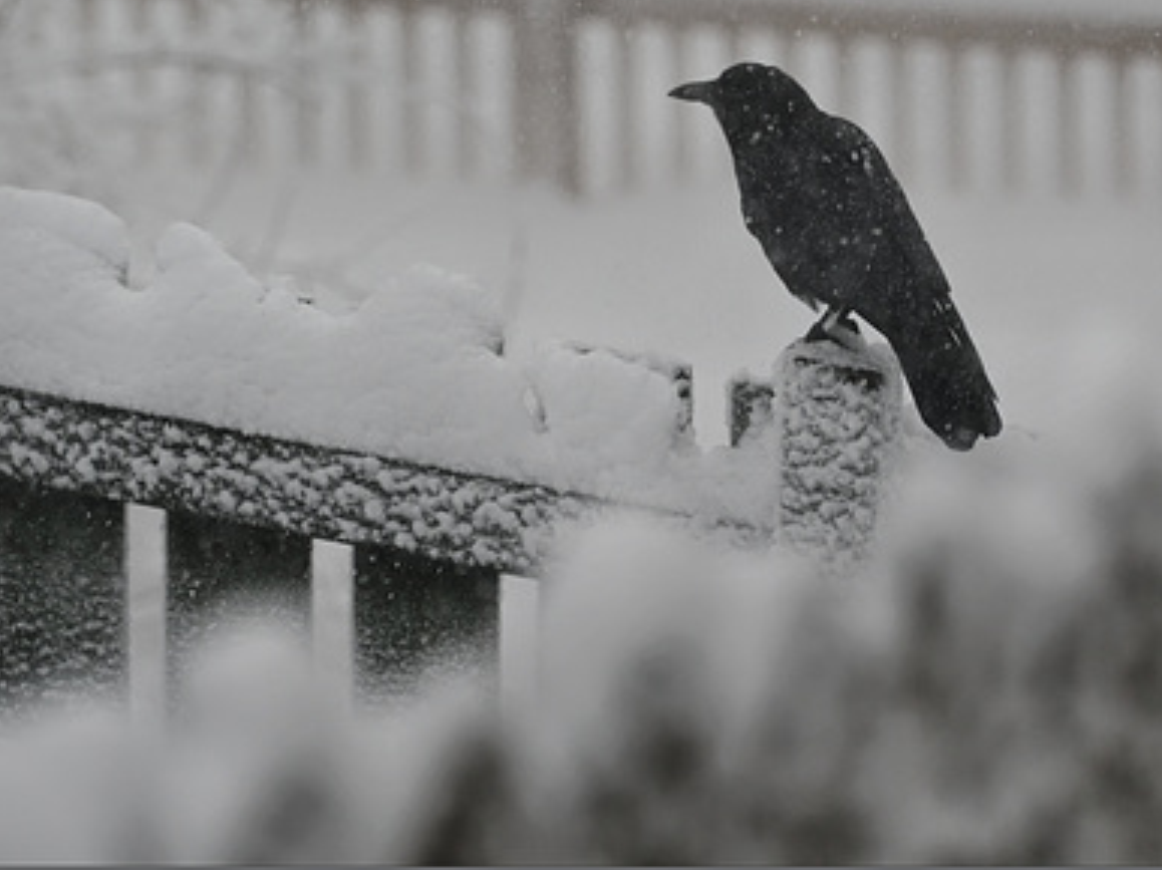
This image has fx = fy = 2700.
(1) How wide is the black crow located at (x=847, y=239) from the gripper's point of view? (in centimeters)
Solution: Approx. 12.9 centimeters
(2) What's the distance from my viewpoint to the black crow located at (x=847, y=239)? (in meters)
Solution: Approx. 2.328 meters
